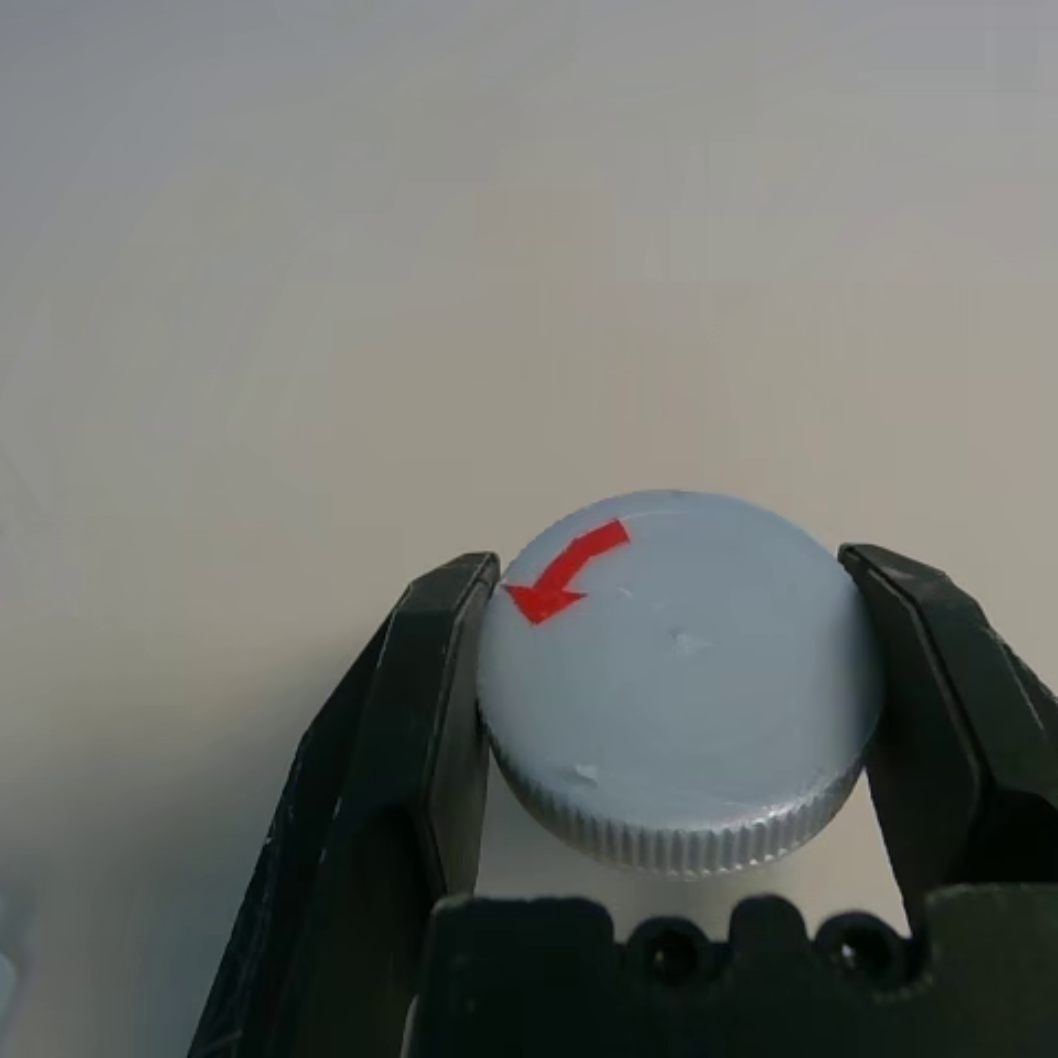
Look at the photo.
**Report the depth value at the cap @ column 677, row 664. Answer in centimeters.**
10.5

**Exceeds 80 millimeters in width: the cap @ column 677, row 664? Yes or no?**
No.

